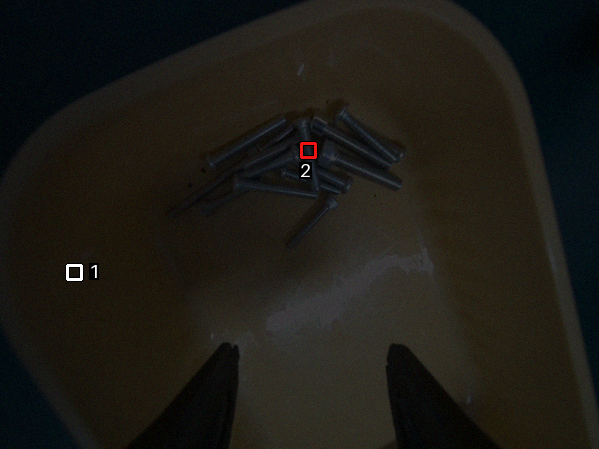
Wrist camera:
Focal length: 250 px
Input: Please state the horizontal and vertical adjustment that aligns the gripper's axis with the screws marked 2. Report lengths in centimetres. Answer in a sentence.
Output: Correction is 0.3 cm left and 6.0 cm up.
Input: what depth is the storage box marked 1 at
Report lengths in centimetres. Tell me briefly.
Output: Roughly 8.2 cm from the viewpoint.
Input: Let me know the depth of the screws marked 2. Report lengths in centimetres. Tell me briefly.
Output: Looks like 12.3 cm.
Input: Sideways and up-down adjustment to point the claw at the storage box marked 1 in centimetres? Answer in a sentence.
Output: It needs 7.8 cm left and 3.6 cm up.
